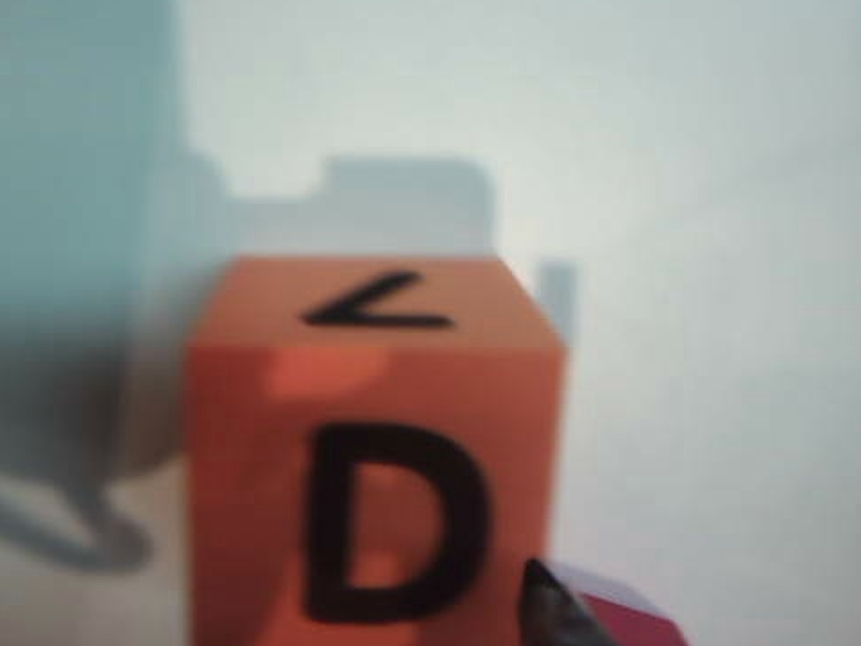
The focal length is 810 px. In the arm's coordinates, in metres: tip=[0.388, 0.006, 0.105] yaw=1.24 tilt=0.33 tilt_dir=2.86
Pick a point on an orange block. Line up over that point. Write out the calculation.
Orange block: at (375, 460)
Going straight down, the gripper lands at: (261, 519)
Offset right in the image ≈ 0.015 m
Offset up in the image ≈ 0.009 m
Image right, in the arm's axes = (cos(yaw), sin(yaw)) = (cos(1.24), sin(1.24)) = (0.325, 0.946)
Image up, in the arm's axes = (-sin(yaw), cos(yaw)) = (-0.946, 0.325)
Move = offset right × image right + offset up × image up = 0.015 × (0.325, 0.946) + 0.009 × (-0.946, 0.325) = (-0.004, 0.017) m
Target = tip + move = (0.388, 0.006) + (-0.004, 0.017) = (0.384, 0.023) m
Distance to move = √((-0.004)² + 0.017²) = 0.017 m
Lined up before moving (within 0.02 m)? 0.017 < 0.02, so yes
